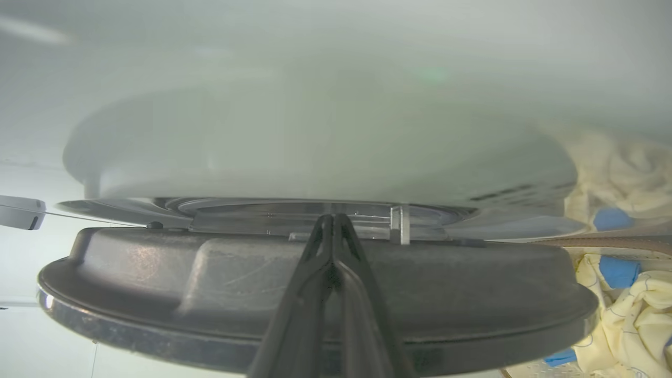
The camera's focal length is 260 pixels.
### How far does the camera sit from the point at (616, 281)? Measure in cm. A rough figure will do. Number only.
35

### How far does the camera sit from the point at (621, 264)? Measure in cm. A rough figure will do. Number only.
36

